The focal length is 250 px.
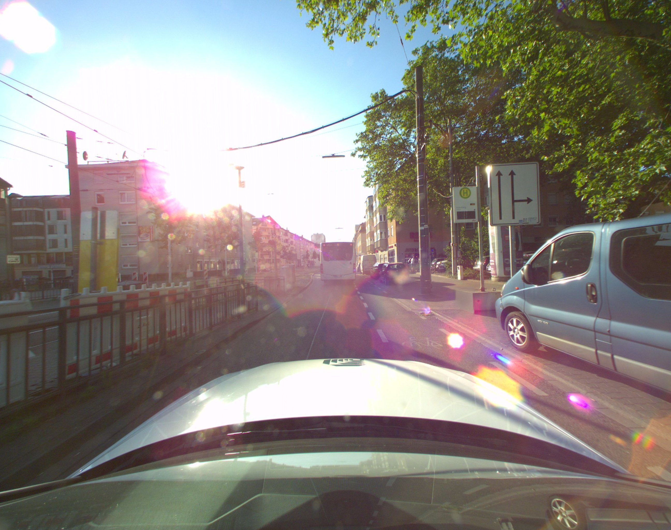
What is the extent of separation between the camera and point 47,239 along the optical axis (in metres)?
53.6

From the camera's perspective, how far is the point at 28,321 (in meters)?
2.38

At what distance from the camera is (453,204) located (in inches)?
285

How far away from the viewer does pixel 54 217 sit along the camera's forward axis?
2111 inches

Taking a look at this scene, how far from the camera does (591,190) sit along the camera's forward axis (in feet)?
27.1

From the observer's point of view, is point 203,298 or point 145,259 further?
point 145,259

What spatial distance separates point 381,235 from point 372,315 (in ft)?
119

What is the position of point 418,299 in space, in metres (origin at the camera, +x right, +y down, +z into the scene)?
(3.08, 1.39, 9.90)

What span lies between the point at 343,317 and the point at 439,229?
30.5m

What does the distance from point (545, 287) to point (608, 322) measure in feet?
2.78

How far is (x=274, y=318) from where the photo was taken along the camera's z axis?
6984mm

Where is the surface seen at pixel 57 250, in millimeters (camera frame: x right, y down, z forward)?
(-60320, -2662, 53649)

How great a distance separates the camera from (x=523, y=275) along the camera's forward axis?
150 inches

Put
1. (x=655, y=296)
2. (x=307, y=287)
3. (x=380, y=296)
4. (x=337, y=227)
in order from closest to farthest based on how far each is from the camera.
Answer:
1. (x=655, y=296)
2. (x=380, y=296)
3. (x=307, y=287)
4. (x=337, y=227)

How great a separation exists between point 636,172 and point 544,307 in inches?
292

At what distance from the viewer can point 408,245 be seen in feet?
113

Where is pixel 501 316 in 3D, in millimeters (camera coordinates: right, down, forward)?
(2950, 960, 4594)

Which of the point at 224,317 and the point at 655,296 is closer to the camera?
the point at 655,296

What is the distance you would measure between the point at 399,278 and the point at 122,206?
118ft

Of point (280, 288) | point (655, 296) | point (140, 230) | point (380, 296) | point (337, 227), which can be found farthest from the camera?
point (337, 227)

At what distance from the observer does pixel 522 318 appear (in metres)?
4.06

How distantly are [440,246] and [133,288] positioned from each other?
32799 mm

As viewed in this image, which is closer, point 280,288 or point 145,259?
point 280,288
